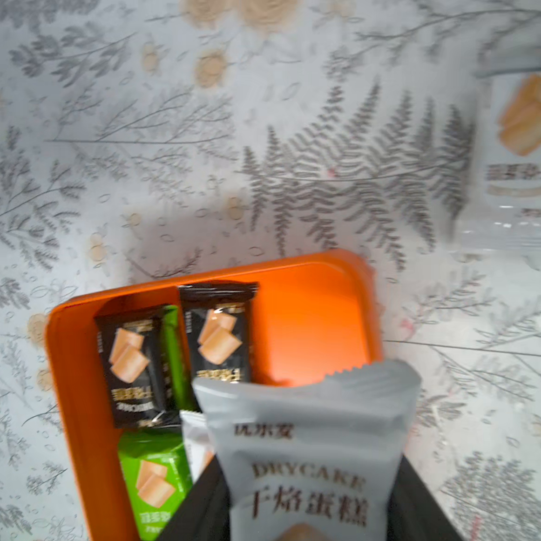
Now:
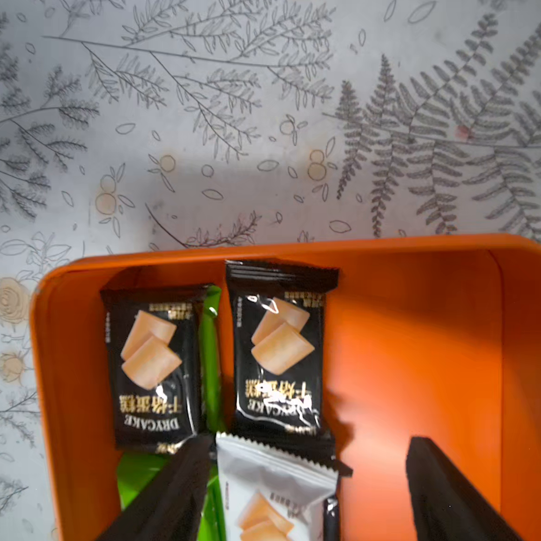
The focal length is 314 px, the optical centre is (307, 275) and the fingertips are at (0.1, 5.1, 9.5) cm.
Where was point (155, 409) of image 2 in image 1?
[136, 396]
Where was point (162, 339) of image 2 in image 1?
[135, 346]
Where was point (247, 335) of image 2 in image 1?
[195, 338]
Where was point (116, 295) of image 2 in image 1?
[105, 319]
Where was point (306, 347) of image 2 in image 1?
[236, 342]
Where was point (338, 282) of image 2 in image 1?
[257, 292]
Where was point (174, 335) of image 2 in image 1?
[143, 343]
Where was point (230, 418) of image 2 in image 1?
[196, 400]
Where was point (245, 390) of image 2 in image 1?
[197, 378]
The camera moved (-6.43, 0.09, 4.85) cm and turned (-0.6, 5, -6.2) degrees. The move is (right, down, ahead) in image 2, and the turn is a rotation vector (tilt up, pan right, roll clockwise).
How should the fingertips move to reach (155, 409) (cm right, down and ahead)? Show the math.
Match in image 1: (136, 396)
Lens distortion: small
Corrected for the turn = (136, 396) rotated by (0.6, -5, 6.2) degrees = (87, 377)
Disparity in x = 87 - 155 = -68 px
Pixels from centre = 87 - 307 = -220 px
Depth = (focal length × move right - pixels from centre × move ahead) / disparity = (314 × (-6.43) - (-220) × 4.85) / (-68) = (-2019.02 - (-1067)) / (-68) = -952.02 / (-68) = 14.0 cm
Right of the camera ≈ -6.8 cm
Down from the camera ≈ 5.6 cm
Offset = (right, down, depth) - fingertips = (-6.8, 5.6, 14.0) - (0.1, 5.1, 9.5) = (-6.9, 0.5, 4.5) cm
Between the fingers? no
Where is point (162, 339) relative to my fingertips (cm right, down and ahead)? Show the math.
Match in image 1: (135, 346)
Lens distortion: small
Corrected for the turn = (135, 346) rotated by (0.6, -5, 6.2) degrees = (91, 325)
Disparity in x = 91 - 162 = -71 px
Pixels from centre = 91 - 307 = -216 px
Depth = (focal length × move right - pixels from centre × move ahead) / disparity = (314 × (-6.43) - (-216) × 4.85) / (-71) = (-2019.02 - (-1047.6)) / (-71) = -971.42 / (-71) = 13.7 cm
Right of the camera ≈ -6.4 cm
Down from the camera ≈ 2.6 cm
Offset = (right, down, depth) - fingertips = (-6.4, 2.6, 13.7) - (0.1, 5.1, 9.5) = (-6.5, -2.5, 4.2) cm
Between the fingers? no
